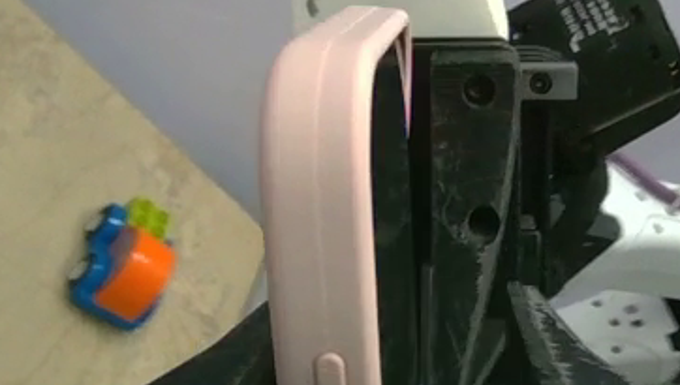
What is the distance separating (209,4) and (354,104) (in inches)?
25.89

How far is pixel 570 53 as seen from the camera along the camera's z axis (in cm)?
27.5

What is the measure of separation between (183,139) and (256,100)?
86 mm

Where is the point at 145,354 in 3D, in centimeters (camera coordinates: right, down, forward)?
(-13.7, 11.6, 61.4)

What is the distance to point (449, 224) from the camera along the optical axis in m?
0.190

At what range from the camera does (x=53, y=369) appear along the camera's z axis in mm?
551

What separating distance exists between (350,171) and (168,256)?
52.5 centimetres

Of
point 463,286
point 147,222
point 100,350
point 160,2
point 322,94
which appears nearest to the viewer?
point 322,94

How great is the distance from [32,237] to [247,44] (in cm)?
25.3

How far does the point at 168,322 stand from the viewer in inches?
25.50

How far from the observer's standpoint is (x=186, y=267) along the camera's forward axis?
69.9cm

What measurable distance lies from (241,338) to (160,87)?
68.6cm

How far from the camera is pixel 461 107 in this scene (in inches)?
7.63

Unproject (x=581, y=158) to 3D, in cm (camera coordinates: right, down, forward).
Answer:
(9.4, -1.3, 30.5)

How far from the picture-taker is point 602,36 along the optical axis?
0.894ft

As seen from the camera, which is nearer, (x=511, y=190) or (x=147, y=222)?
(x=511, y=190)

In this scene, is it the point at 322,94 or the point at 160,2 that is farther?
the point at 160,2

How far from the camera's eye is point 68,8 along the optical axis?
0.746m

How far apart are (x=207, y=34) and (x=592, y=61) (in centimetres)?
51.8

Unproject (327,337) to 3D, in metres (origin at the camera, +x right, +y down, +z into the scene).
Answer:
(-0.001, 0.017, 0.097)

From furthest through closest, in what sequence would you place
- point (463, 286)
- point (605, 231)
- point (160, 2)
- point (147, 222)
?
point (160, 2), point (147, 222), point (605, 231), point (463, 286)

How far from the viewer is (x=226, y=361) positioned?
0.106 meters

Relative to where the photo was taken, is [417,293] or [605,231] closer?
[417,293]
